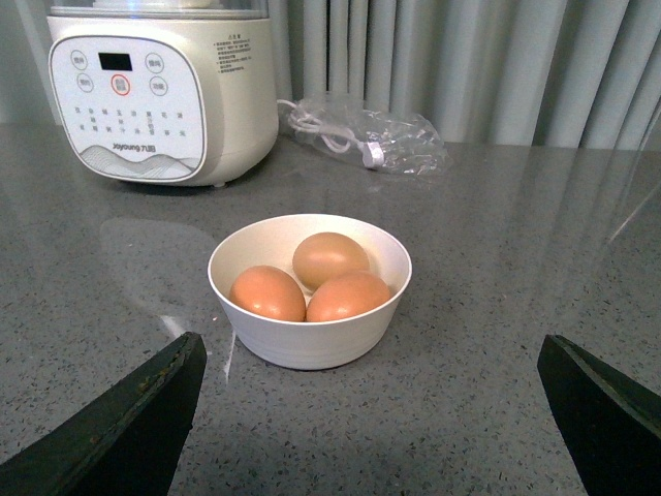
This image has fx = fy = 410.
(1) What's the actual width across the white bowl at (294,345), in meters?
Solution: Around 0.107 meters
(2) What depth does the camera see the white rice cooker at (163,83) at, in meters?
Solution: Around 0.364 meters
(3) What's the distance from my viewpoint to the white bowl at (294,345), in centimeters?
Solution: Around 20.8 centimeters
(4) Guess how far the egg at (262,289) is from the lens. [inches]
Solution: Around 9.0 inches
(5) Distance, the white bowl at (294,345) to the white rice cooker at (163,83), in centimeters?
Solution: Around 28.4 centimeters
